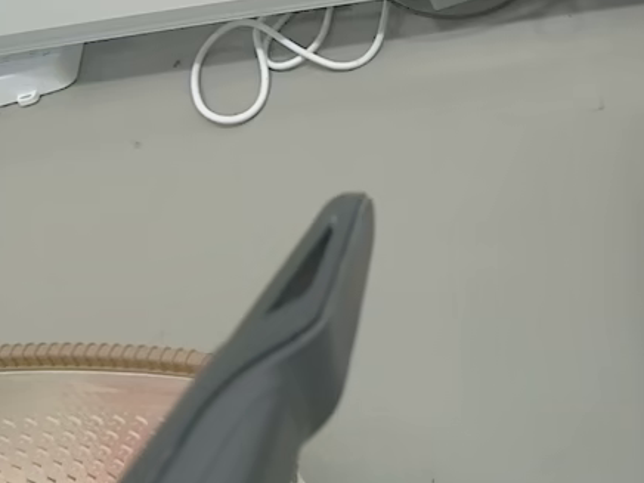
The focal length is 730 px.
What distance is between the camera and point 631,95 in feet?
1.880

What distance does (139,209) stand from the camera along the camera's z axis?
0.666 m

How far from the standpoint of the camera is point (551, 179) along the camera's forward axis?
1.790ft

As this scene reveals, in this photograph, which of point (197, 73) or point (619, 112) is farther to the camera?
point (197, 73)

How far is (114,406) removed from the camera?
0.391m

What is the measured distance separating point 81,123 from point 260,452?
742 mm

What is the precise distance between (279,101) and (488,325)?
0.325 m

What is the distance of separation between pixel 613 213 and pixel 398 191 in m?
0.174

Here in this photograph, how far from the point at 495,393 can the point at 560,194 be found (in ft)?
0.556

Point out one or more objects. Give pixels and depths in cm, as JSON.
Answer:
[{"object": "bare smooth grey floor", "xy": [495, 145], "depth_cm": 58.6}, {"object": "small white box", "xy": [22, 79], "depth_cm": 81.0}]

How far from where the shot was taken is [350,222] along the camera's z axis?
0.100 metres

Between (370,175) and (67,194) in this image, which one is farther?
(67,194)

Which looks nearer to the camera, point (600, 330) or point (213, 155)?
point (600, 330)

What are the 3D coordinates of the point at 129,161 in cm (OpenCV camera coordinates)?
(-16.8, -7.3, 71.2)

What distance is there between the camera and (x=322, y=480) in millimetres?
464

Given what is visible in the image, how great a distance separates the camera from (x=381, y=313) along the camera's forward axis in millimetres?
521

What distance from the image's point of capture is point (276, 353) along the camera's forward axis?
0.082 metres

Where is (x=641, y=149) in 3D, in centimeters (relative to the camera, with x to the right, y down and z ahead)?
(25.0, -7.2, 53.4)
